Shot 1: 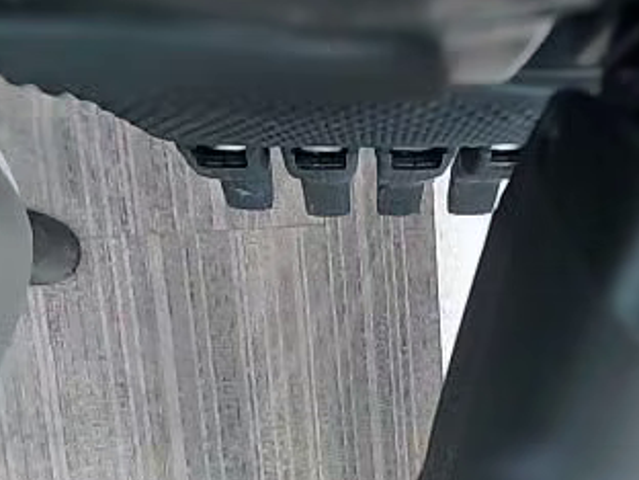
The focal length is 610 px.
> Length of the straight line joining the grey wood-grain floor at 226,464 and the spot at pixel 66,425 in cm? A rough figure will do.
16
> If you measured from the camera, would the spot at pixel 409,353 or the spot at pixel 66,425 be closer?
spot at pixel 66,425
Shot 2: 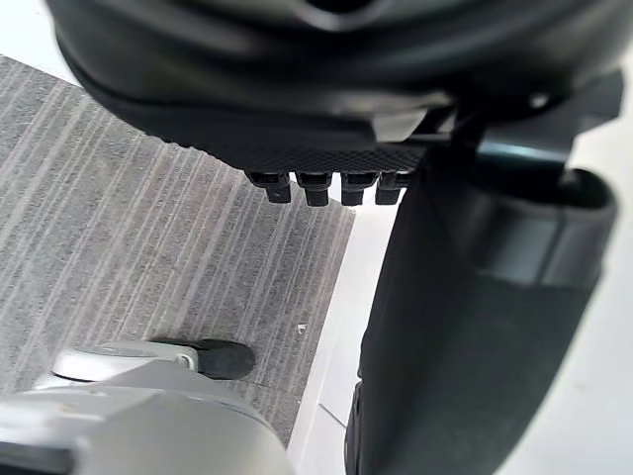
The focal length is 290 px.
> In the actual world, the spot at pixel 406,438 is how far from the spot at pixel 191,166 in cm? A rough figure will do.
65
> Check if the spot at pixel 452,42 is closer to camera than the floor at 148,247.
yes
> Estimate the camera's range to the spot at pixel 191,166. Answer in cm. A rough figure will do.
60
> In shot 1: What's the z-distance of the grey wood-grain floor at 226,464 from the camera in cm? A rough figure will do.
64
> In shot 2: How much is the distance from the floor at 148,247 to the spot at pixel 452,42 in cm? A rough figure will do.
62
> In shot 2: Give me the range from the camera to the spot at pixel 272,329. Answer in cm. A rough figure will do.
60
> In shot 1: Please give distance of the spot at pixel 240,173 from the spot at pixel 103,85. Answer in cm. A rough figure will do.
5
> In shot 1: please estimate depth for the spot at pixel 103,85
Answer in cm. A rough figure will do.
6
